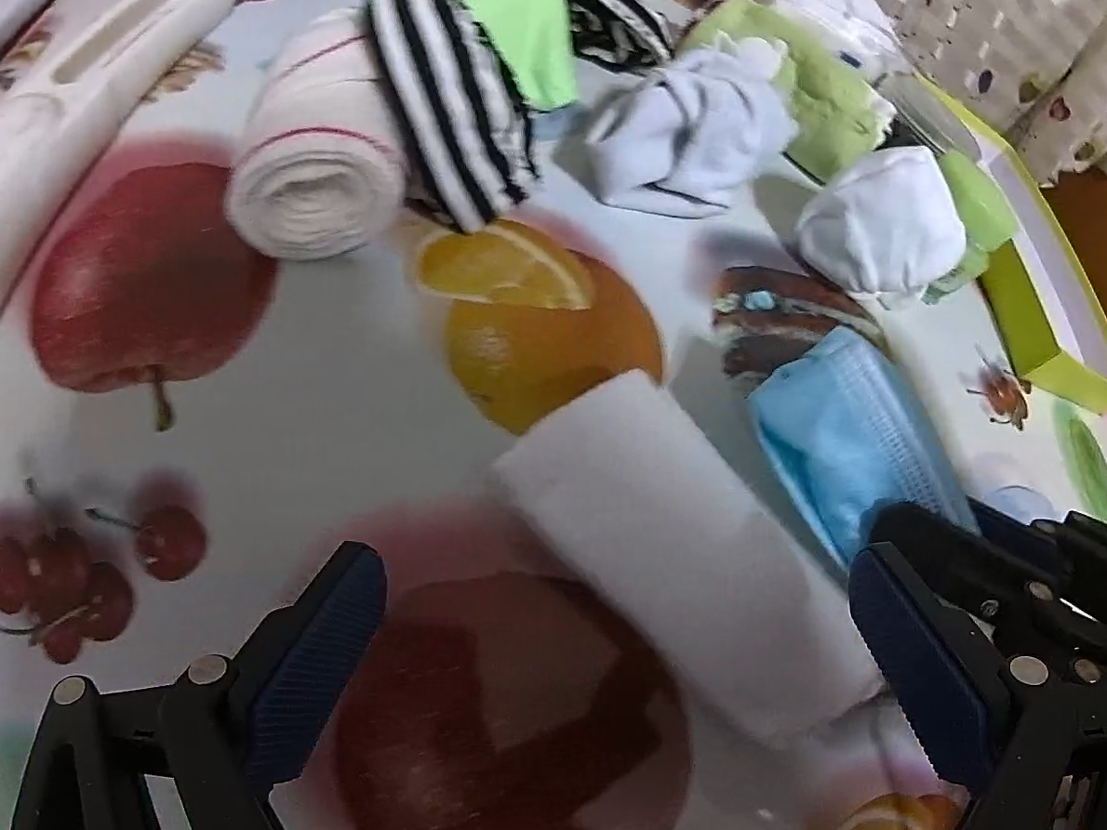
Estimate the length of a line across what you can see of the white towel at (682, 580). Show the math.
Real span: about 4.1 cm
Opposite edges: (633, 624), (764, 509)
Apparent span = sqrt((764 - 633)^2 + (624 - 509)^2) = 174 px
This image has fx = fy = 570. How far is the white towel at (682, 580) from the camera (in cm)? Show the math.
Distance = focal length * real span / apparent span = 570 * 4.1 / 174 = 13.4 cm
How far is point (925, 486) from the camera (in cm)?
13.0
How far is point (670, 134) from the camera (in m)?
0.171
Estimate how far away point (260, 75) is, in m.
0.161
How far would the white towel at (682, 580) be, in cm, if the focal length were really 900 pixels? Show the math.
Distance = focal length * real span / apparent span = 900 * 4.1 / 174 = 21.2 cm
